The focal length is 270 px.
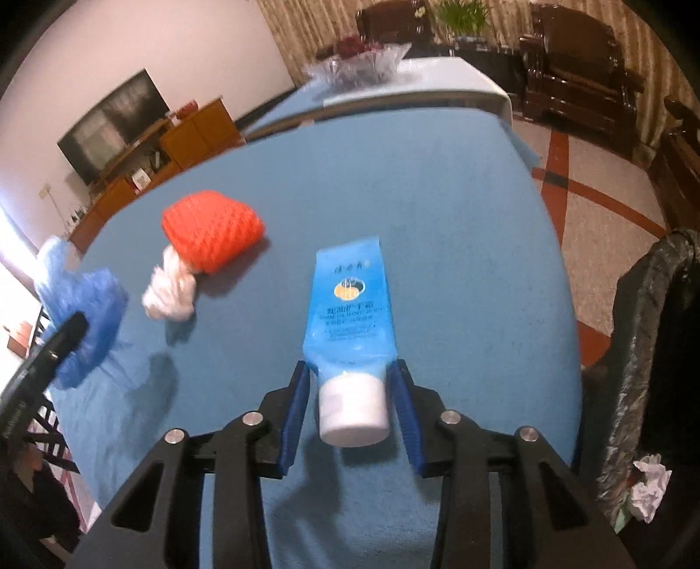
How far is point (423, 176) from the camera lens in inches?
8.29

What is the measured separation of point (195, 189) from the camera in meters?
0.382

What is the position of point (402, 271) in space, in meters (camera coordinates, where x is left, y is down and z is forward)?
(-0.032, -0.016, 0.161)

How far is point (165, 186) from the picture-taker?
0.506 m

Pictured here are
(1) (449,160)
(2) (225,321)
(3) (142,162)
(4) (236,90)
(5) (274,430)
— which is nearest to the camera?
(5) (274,430)

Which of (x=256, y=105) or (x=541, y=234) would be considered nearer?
(x=541, y=234)

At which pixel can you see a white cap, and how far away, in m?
(354,411), 0.091 m

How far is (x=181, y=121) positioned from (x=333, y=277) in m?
2.897

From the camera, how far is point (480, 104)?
1.157ft

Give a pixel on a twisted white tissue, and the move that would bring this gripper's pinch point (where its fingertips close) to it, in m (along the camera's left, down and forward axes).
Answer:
(171,289), offset (0.144, -0.043, 0.051)

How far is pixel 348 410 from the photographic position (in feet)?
0.301

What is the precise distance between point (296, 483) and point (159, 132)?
3.145m

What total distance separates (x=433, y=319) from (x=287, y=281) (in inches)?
4.05

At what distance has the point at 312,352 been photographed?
0.390 feet

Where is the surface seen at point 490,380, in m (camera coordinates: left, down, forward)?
(-0.066, 0.039, 0.111)

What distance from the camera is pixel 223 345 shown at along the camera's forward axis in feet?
0.560

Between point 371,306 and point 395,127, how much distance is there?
26.7 cm

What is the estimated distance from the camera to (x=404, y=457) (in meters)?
0.104

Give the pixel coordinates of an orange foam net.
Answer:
(212, 228)

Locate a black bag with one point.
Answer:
(648,359)

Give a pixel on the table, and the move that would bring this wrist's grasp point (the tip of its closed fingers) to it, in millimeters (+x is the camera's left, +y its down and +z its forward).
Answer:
[460,228], offset (-73, -84, 38)
